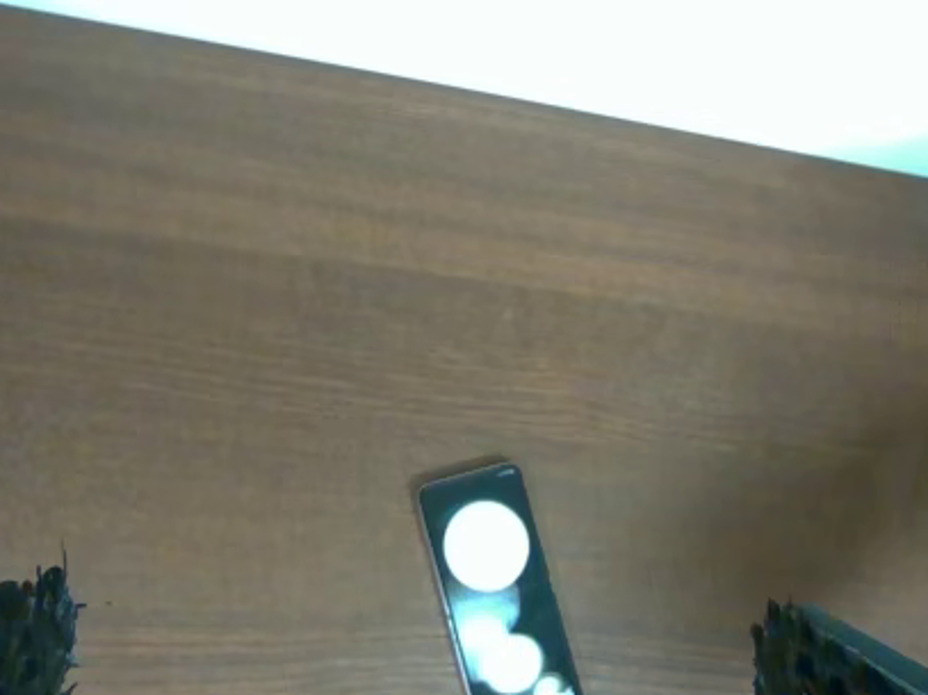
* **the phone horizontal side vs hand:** right
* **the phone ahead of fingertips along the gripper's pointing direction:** 11.2 in
